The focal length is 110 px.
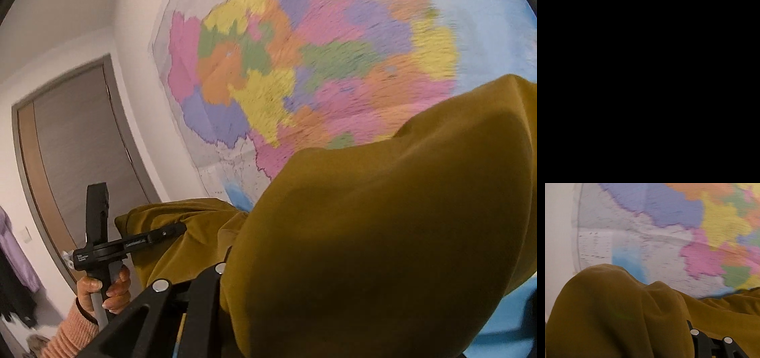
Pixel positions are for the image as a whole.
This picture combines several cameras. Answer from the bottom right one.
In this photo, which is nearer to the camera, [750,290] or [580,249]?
[750,290]

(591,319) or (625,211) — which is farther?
(625,211)

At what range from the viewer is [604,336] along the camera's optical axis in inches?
2.30

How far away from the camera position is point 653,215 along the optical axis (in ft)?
0.802

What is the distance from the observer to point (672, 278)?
298mm

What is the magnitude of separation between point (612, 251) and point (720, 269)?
29.3 centimetres

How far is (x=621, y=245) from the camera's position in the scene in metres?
0.288

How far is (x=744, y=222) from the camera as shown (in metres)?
0.197

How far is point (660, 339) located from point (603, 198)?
0.334 m

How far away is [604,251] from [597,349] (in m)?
0.291

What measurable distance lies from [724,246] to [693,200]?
133 millimetres

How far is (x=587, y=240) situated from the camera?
302 mm

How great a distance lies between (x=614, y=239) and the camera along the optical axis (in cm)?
28.5

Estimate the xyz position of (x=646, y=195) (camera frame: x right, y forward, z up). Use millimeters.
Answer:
(-15, 228, 178)

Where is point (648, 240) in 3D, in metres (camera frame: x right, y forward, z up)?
(-0.009, 0.270, 0.073)

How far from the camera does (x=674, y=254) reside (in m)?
0.272

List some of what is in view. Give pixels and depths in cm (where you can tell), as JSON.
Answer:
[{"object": "large mustard-brown garment", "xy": [619, 321]}, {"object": "big coloured wall map", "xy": [693, 219], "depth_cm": 23.1}]

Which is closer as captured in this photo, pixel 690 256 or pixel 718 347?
pixel 718 347
